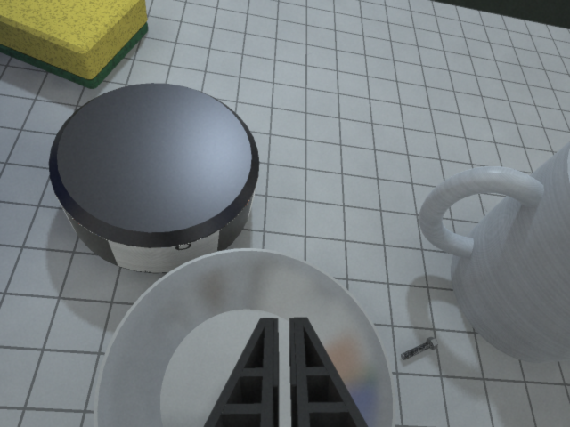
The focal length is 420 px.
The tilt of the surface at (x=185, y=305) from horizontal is 48 degrees.
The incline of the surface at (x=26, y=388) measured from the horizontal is 0 degrees.
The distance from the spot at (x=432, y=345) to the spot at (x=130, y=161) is 15.2 cm.
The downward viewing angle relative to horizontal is 58 degrees.
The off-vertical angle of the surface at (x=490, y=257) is 3 degrees.
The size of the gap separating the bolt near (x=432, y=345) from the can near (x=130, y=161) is 9.0 cm.
